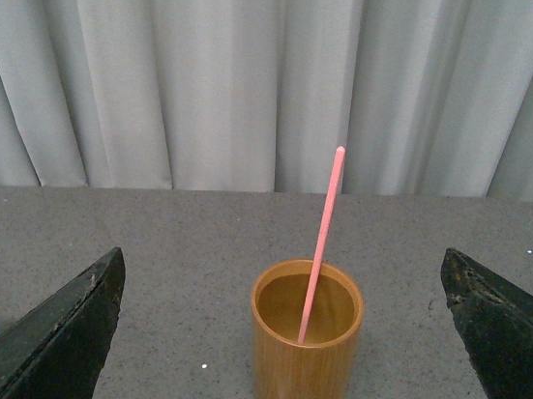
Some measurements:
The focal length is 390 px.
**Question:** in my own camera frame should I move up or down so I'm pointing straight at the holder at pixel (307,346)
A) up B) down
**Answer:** B) down

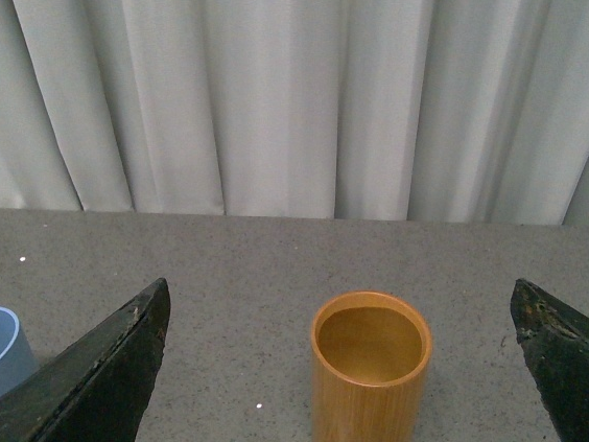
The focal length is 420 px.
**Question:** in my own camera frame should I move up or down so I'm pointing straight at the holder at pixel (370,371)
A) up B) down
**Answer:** B) down

